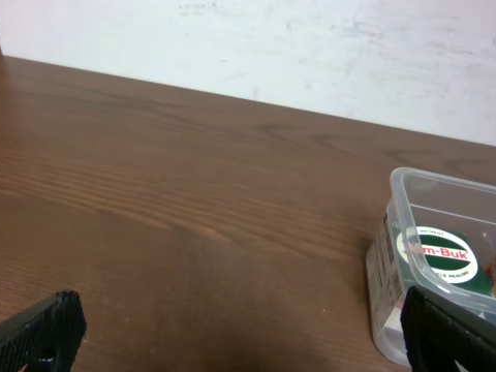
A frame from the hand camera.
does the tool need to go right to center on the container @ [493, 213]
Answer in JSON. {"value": true}
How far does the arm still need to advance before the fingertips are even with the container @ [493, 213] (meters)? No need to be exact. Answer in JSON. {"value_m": 0.18}
